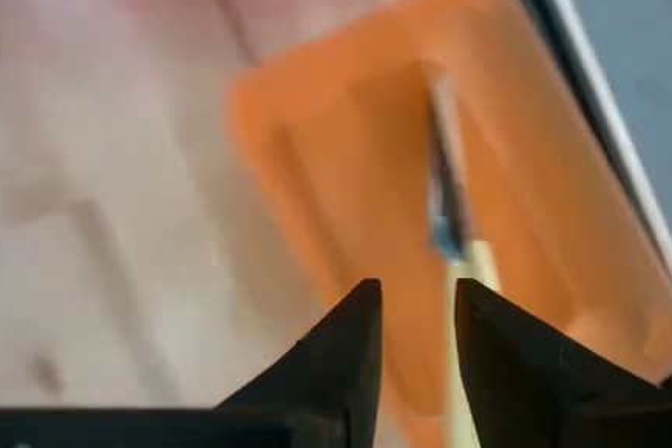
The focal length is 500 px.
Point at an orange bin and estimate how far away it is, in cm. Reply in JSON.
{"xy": [328, 112], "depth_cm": 25.7}
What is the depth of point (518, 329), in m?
0.08
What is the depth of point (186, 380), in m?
0.24
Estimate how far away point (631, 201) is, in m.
0.27
